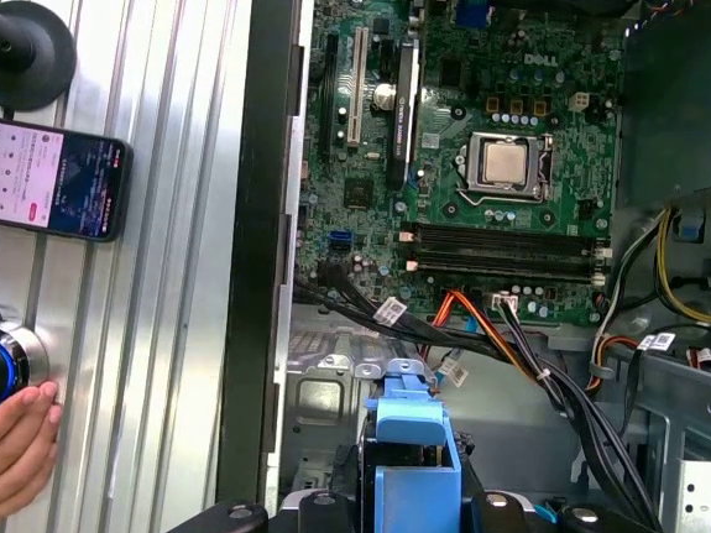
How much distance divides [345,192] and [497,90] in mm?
141

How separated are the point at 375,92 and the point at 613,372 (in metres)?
0.28

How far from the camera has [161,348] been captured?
386 millimetres

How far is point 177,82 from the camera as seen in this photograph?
1.272 feet

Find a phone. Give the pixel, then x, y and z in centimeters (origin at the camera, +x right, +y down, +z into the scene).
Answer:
(47, 174), at (-23.4, -7.0, 37.5)

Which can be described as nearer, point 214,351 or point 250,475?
point 250,475

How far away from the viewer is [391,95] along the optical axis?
36.6 centimetres

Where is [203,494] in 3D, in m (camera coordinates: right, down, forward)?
(-0.120, 0.179, 0.383)

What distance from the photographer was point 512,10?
373mm

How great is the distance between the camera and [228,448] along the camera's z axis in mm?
226

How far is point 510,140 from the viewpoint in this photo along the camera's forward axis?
371mm

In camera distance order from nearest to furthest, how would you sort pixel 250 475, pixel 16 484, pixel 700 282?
pixel 250 475, pixel 16 484, pixel 700 282

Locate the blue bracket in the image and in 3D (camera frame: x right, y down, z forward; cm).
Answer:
(408, 433), at (1.5, 4.7, 13.6)

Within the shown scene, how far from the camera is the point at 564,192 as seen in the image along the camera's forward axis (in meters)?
0.37

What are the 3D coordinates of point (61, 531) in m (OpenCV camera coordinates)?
(-0.231, 0.208, 0.384)

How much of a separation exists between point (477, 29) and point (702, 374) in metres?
0.28

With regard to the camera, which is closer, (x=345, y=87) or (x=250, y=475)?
(x=250, y=475)

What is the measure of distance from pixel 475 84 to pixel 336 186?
13.2 centimetres

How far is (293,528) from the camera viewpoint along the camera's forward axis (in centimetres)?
10.4
